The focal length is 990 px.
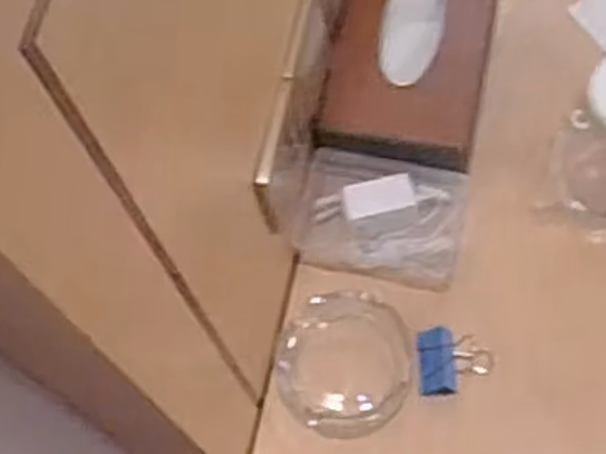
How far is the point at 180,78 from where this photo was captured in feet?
2.482

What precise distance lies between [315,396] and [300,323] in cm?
5.7

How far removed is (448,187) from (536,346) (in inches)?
5.65

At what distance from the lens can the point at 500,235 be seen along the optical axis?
79.0cm

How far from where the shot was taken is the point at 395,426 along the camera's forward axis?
74.7 centimetres

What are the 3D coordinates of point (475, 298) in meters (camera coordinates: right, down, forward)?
(0.136, 0.057, 0.778)

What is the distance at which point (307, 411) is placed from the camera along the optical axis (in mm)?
748

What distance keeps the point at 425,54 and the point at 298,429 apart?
1.034ft

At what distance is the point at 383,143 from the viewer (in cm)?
78.2

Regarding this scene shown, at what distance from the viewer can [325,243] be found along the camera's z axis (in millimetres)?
793

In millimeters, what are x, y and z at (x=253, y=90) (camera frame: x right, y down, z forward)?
(-37, -104, 757)

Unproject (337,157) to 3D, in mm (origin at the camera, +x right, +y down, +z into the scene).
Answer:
(27, -56, 793)

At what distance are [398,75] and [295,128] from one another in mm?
130

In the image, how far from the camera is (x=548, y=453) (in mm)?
754

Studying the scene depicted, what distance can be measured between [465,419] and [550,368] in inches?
3.06

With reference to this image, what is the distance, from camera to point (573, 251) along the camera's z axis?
0.770 meters

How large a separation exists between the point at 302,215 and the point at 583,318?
0.237 meters

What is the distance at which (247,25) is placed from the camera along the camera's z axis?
74.7 centimetres
